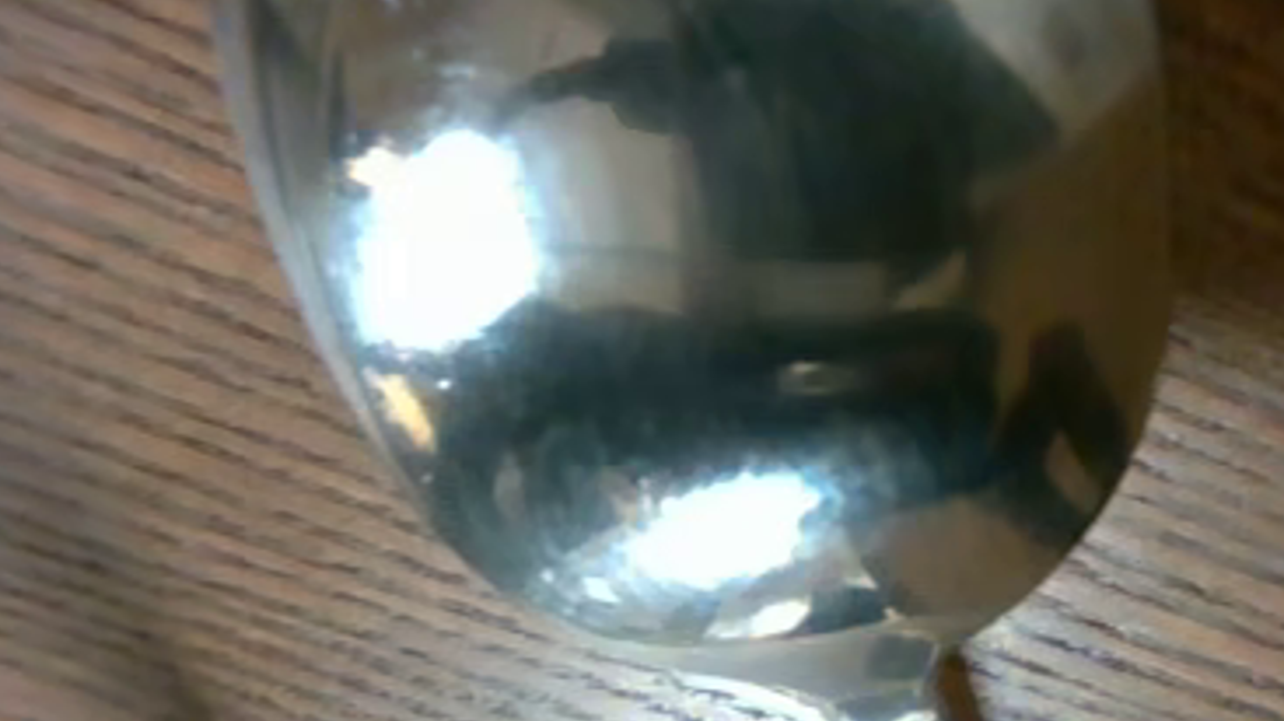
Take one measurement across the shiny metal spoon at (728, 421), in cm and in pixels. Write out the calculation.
Physical span: about 3.9 cm
Edge pixels: (365, 421), (1138, 421)
Span in pixels = 1138 - 365 = 773 px
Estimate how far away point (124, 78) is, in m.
0.062
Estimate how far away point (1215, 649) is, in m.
0.085
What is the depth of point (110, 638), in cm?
8.5
